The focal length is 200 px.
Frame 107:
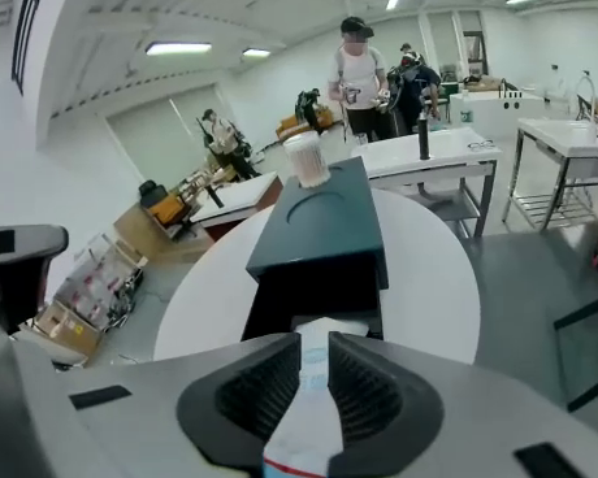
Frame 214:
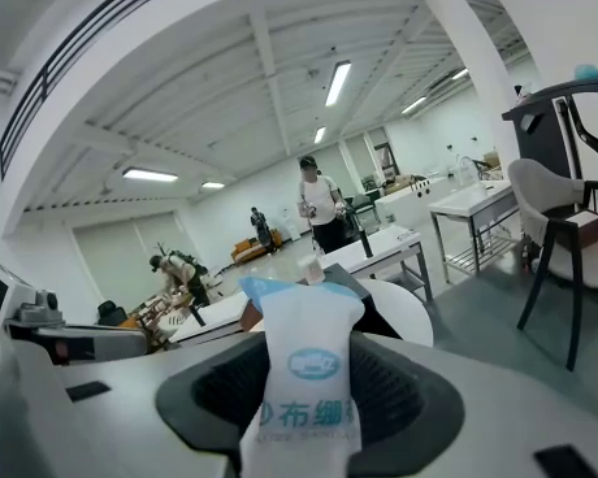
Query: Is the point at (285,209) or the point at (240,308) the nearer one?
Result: The point at (240,308).
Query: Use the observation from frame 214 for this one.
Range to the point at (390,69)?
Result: ~274.2 cm.
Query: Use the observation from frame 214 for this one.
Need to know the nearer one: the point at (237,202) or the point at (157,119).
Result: The point at (157,119).
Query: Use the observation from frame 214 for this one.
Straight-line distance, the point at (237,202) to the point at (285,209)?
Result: ~156.3 cm.
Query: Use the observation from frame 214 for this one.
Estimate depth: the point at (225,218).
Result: ~621.7 cm.
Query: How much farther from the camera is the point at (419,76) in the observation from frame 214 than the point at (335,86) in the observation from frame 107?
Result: 215.6 cm.
